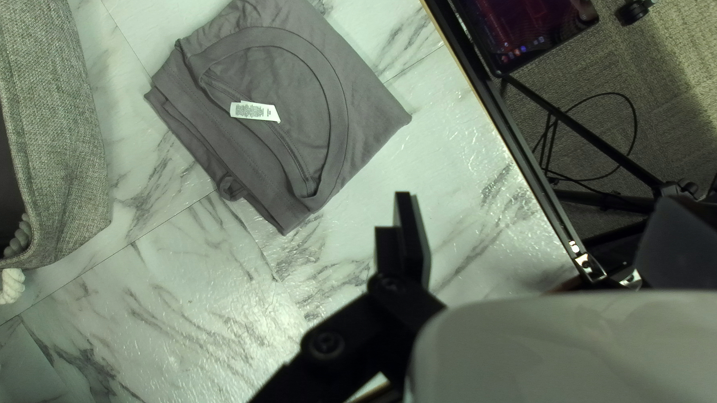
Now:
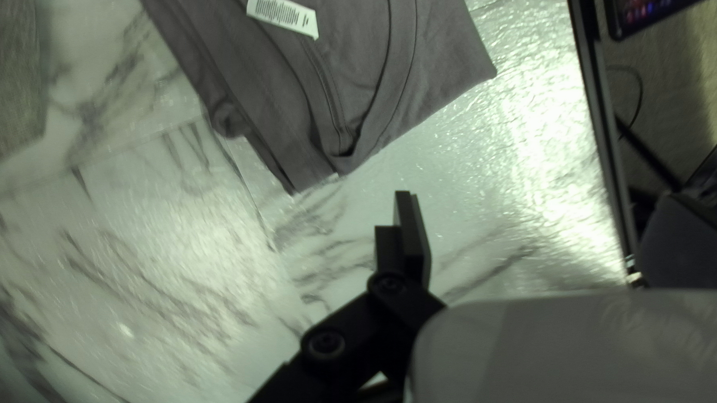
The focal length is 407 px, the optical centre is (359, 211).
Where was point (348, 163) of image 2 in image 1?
[315, 201]
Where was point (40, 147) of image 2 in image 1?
[109, 230]
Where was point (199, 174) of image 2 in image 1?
[216, 231]
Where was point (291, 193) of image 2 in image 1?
[283, 233]
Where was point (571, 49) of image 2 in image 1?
[469, 90]
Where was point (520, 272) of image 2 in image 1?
[478, 269]
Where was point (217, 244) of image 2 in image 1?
[235, 282]
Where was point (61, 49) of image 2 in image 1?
[119, 162]
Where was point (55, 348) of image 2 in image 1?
[124, 383]
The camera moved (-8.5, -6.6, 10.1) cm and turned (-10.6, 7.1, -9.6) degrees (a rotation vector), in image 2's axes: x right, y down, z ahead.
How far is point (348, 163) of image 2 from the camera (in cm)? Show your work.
Same point in image 1: (315, 201)
Lens distortion: small
With the camera's turn undone = (315, 201) rotated by (10.6, -7.1, 9.6) degrees = (270, 112)
Shift in x = 270 − 348 = -78 px
Pixels from centre = 270 − 359 = -89 px
Depth = (focal length × move right − pixels from centre × move ahead) ÷ shift = (407 × (-8.5) − (-89) × 10.1) ÷ (-78) = (-3459.5 − (-898.9)) ÷ (-78) = -2560.6 ÷ (-78) = 32.8 cm
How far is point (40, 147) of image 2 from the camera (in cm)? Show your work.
Same point in image 1: (109, 230)
Lens distortion: small
With the camera's turn undone = (109, 230) rotated by (10.6, -7.1, 9.6) degrees = (35, 101)
Shift in y = 101 − 147 = -46 px
Pixels from centre = 101 − 211 = -110 px
Depth = (focal length × move down − pixels from centre × move ahead) ÷ shift = (407 × (-6.6) − (-110) × 10.1) ÷ (-46) = (-2686.2 − (-1111)) ÷ (-46) = -1575.2 ÷ (-46) = 34.2 cm
